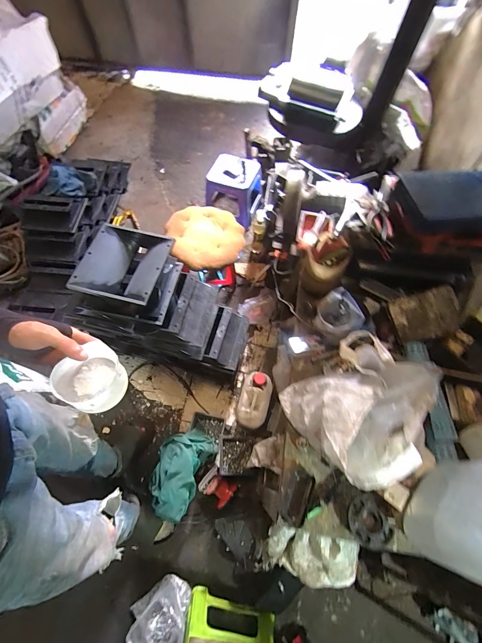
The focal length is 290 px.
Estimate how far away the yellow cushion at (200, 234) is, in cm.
129.8
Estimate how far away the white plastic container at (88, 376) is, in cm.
44.0
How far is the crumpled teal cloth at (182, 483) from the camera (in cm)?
102.5
